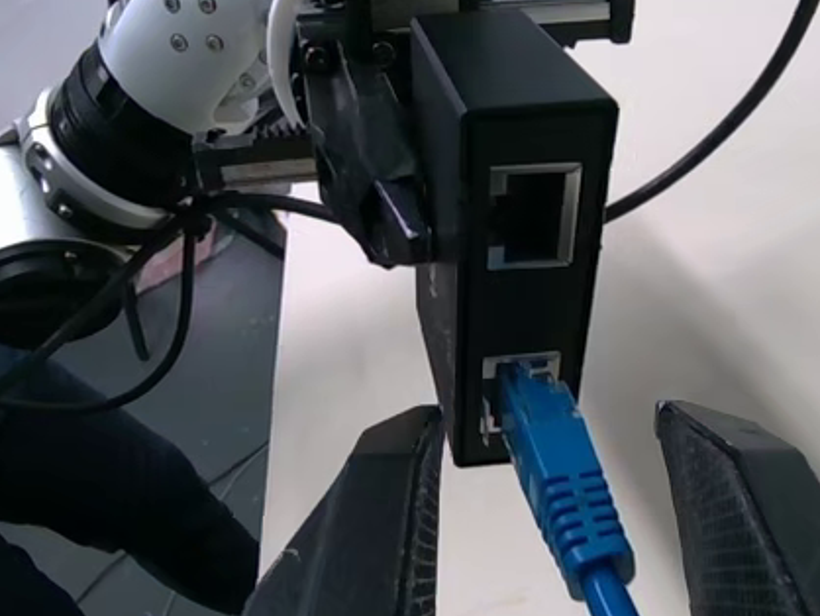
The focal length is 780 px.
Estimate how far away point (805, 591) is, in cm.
6.1
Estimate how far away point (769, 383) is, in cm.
25.6
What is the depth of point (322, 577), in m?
0.064
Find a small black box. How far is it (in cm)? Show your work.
Position in the image: (511, 244)
Endpoints: (436, 240), (599, 235)
Apparent span = √((599 − 436)² + (240 − 235)²) = 163 px
Real span ≈ 2.4 cm
Distance = focal length × real span / apparent span = 780 × 2.4 / 163 = 11.5 cm
